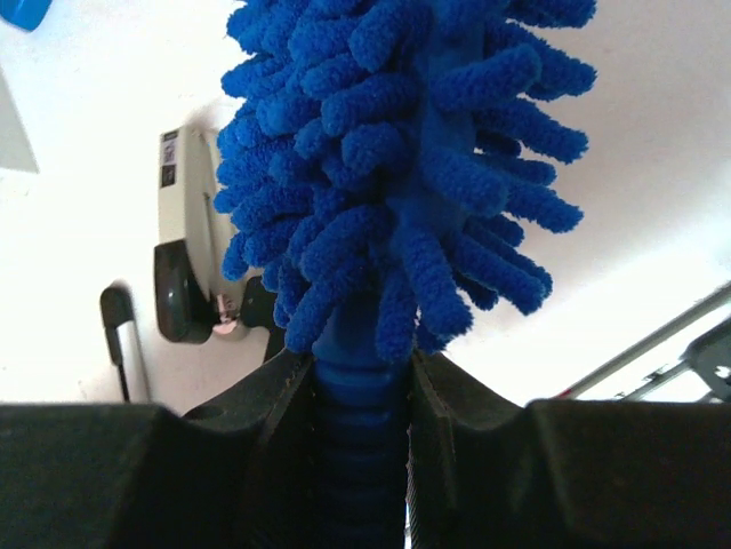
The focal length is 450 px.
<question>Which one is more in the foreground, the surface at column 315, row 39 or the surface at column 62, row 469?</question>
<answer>the surface at column 62, row 469</answer>
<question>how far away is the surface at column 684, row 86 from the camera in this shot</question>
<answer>224 millimeters</answer>
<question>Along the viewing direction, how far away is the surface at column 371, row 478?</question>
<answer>106 millimeters</answer>
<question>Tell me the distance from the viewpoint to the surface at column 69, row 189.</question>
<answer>388 millimeters</answer>
